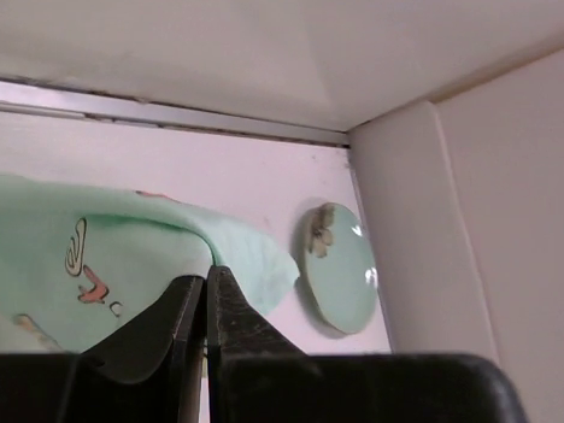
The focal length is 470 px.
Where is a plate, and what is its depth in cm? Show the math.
Position in the image: (339, 265)
Edge pixels: (340, 205), (340, 330)
Size in the image = 330 - 205 = 125 px
Real size: about 19.3 cm
Distance from the camera = focal length * real size / size in the image = 470 * 19.3 / 125 = 72.6 cm
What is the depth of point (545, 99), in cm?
68.2
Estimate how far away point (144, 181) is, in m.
0.499
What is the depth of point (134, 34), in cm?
39.9
